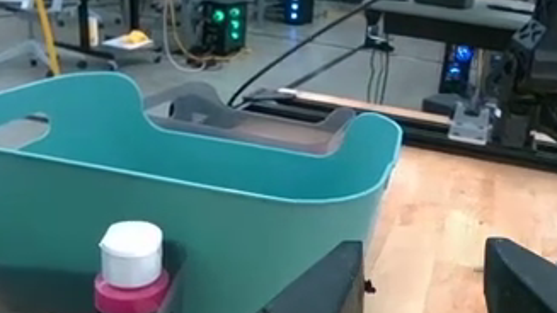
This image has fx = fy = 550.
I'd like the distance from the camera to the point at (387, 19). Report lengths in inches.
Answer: around 43.4 in
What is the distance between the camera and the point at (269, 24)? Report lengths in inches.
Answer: around 217.4 in
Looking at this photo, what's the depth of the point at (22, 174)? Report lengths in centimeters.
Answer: around 32.0 cm
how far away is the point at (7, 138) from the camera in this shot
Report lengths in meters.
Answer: around 0.451 m
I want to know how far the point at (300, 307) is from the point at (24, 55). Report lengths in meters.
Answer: around 4.475 m
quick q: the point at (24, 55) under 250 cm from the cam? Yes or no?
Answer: no
